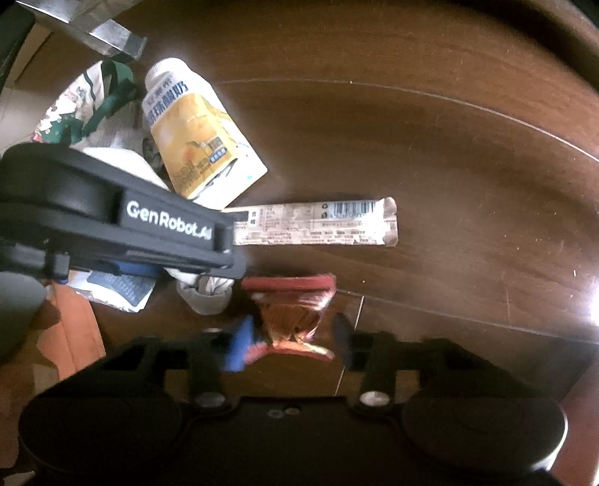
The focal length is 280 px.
The range from the camera to the red wrapper @ (292,310) is 14.9 centimetres.
In the depth comparison of the spot at (407,476) and the spot at (390,114), the closer one is the spot at (407,476).
The depth of the spot at (145,100) is 16.2 centimetres.
